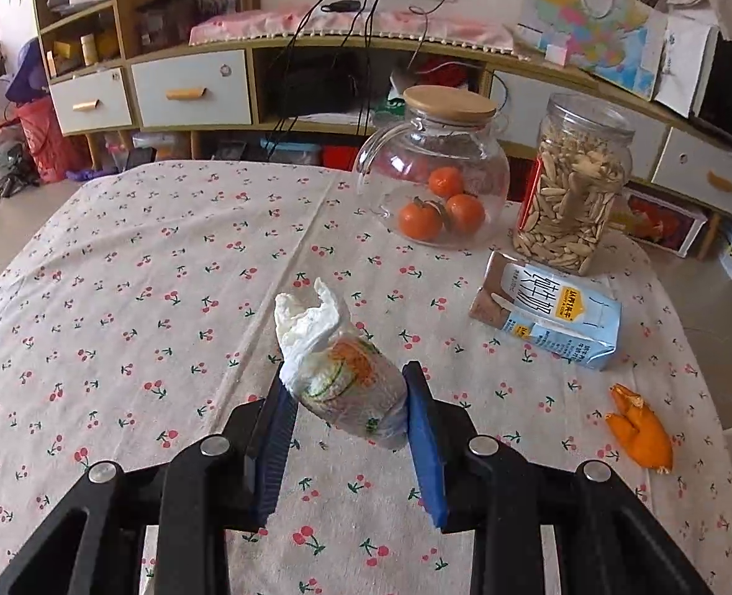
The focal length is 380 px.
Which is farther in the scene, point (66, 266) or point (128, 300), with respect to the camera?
point (66, 266)

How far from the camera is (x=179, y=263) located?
1.019 feet

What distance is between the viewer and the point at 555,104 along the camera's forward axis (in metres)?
0.256

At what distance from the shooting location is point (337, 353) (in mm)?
95

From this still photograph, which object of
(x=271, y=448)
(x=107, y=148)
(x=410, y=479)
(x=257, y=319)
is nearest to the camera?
(x=271, y=448)

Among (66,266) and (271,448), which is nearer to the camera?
(271,448)

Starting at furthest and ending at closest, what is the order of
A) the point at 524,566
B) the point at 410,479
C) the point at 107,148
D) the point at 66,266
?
the point at 107,148
the point at 66,266
the point at 410,479
the point at 524,566

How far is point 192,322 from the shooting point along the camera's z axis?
26.8cm

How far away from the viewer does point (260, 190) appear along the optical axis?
0.391m

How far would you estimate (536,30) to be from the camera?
0.734m

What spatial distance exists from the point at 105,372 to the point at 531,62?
2.897 ft

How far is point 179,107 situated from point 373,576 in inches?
41.09

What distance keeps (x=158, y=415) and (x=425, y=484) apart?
20.2cm

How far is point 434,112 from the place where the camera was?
10.94 inches

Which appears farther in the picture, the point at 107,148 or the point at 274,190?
the point at 107,148

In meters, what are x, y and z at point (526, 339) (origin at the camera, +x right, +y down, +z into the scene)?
(0.118, 0.031, 0.263)

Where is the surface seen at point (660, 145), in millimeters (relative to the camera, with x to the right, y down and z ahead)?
(728, -357, 673)

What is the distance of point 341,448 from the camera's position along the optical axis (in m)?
0.215

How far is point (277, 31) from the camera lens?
705mm

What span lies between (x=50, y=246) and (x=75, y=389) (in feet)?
0.737

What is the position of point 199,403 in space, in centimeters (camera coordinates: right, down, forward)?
(-10.6, 6.9, 22.2)

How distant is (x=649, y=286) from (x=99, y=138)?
145.7 cm
